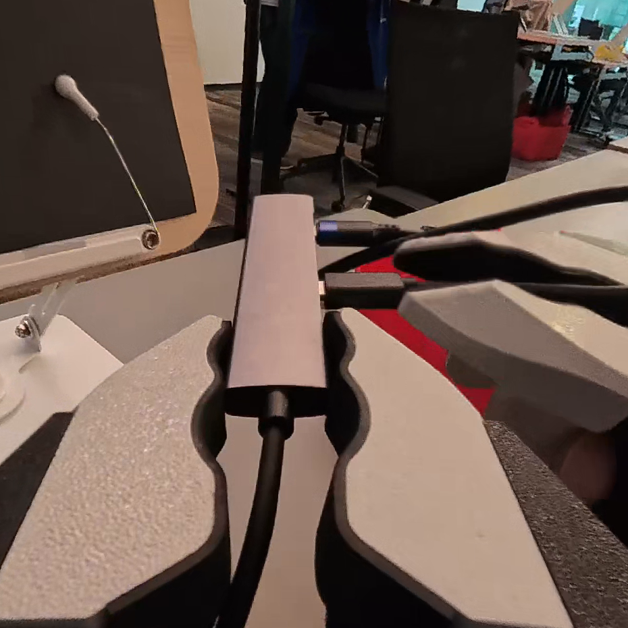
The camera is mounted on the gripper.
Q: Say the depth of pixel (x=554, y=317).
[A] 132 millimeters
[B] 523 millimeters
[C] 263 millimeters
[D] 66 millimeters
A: [A] 132 millimeters
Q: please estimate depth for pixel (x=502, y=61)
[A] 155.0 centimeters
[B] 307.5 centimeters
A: [A] 155.0 centimeters
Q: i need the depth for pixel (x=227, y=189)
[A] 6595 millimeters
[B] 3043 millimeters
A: [B] 3043 millimeters
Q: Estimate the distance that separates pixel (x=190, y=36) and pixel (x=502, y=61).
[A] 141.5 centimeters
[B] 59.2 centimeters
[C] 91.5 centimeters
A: [A] 141.5 centimeters
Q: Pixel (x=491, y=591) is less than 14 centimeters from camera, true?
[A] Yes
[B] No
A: [A] Yes
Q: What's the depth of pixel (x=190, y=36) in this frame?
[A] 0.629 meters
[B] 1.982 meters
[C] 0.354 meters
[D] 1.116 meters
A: [C] 0.354 meters
